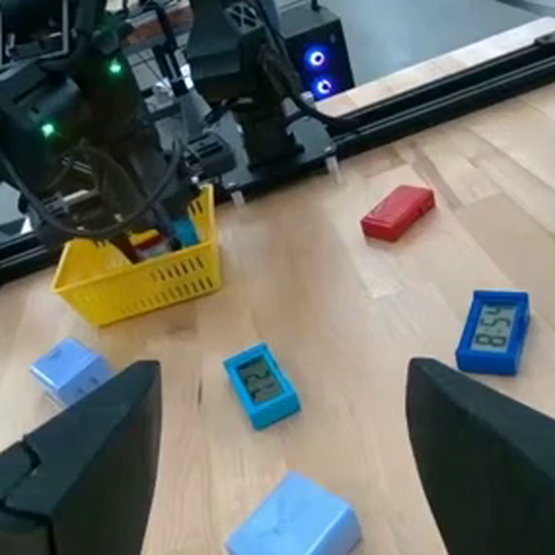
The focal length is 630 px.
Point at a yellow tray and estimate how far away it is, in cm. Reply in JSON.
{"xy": [113, 291], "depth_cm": 55.6}
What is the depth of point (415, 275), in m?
0.492
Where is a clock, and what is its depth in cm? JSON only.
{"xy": [495, 332], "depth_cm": 39.9}
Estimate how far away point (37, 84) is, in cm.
41.8
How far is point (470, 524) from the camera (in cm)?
8.4
